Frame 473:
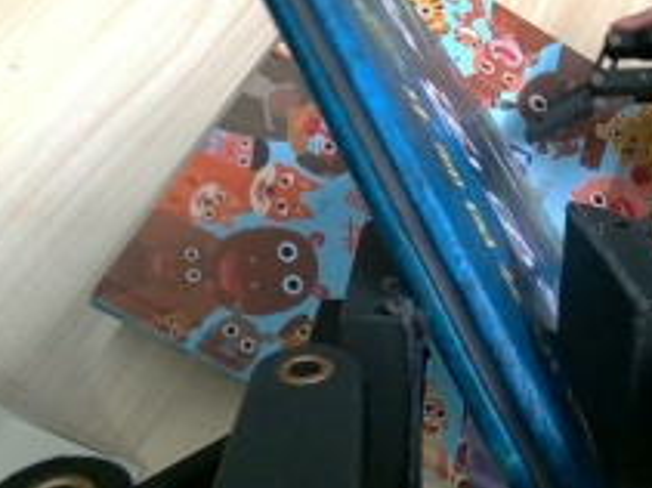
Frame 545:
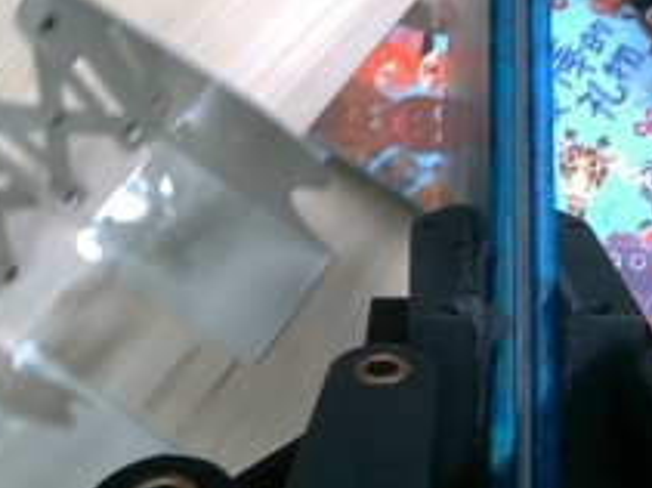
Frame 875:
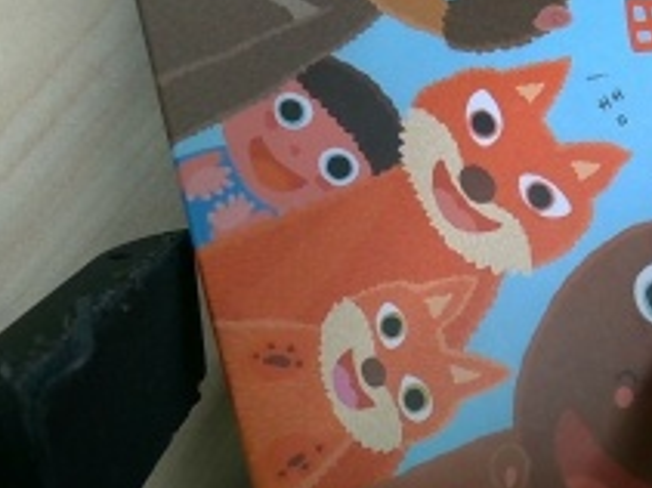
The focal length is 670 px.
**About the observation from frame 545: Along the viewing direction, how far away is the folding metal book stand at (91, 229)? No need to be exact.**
It's about 44 cm away.

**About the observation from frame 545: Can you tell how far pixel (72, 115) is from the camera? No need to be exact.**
36 cm from the camera.

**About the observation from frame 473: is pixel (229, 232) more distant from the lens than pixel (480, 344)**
yes

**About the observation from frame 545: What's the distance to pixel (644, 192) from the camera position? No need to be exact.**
Pixel (644, 192) sits about 40 cm away.

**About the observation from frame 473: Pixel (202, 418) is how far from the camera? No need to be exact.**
About 32 cm.

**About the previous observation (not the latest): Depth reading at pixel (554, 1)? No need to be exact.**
Depth: 44 cm.

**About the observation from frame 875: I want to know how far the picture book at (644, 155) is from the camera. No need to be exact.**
Maybe 8 cm.

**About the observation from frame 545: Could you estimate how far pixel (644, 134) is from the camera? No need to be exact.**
41 cm from the camera.

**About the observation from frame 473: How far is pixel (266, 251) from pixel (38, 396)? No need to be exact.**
About 11 cm.

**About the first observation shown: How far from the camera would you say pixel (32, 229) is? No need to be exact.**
The camera is 34 cm from pixel (32, 229).

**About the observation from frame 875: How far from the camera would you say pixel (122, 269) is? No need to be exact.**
About 8 cm from the camera.

